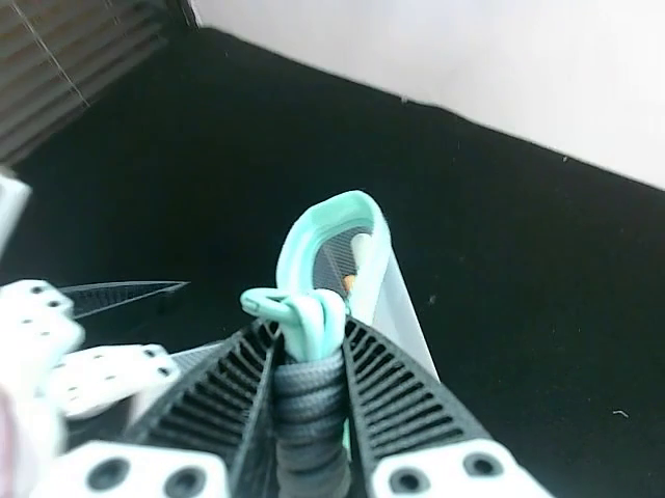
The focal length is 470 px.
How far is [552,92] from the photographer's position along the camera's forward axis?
0.466 metres

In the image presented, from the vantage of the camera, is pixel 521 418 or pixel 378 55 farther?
pixel 378 55

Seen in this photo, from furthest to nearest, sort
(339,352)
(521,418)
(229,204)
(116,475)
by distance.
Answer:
1. (229,204)
2. (521,418)
3. (339,352)
4. (116,475)

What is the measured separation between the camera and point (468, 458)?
77 millimetres

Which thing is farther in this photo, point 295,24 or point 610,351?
point 295,24

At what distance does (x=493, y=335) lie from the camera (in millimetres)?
386

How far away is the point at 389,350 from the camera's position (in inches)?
4.28

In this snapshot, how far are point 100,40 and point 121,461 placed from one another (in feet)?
2.518

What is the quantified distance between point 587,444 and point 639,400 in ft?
0.178

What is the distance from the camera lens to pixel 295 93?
1.989 ft

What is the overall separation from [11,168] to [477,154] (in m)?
0.567

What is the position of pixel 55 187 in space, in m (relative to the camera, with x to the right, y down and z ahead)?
(-0.343, -0.074, 0.557)

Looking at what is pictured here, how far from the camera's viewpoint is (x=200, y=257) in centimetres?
47.1

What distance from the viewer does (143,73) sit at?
677mm

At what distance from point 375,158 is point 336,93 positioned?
5.11 inches

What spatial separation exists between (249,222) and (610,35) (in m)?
0.370

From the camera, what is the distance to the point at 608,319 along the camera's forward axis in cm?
38.5

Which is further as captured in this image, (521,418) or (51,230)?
(51,230)

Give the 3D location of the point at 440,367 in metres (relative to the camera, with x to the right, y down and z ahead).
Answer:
(0.076, 0.095, 0.376)

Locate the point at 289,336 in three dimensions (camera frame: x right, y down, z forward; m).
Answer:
(-0.013, 0.021, 0.112)

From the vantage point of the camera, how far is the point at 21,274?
0.485 meters

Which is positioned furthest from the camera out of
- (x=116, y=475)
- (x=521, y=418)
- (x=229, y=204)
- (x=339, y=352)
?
(x=229, y=204)

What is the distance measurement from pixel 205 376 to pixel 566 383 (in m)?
0.335
